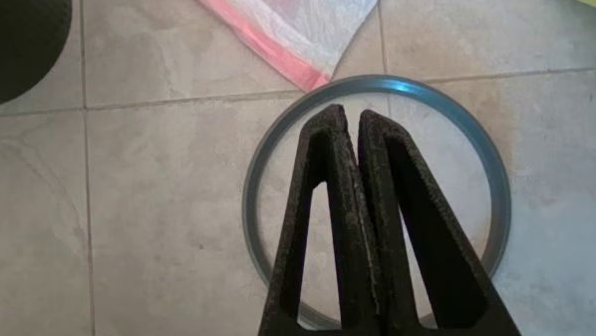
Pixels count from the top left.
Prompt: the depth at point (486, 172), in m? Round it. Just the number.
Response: 0.62

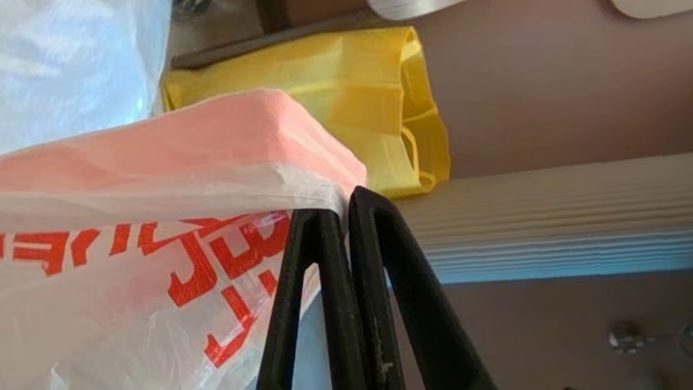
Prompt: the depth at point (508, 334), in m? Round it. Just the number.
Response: 1.13

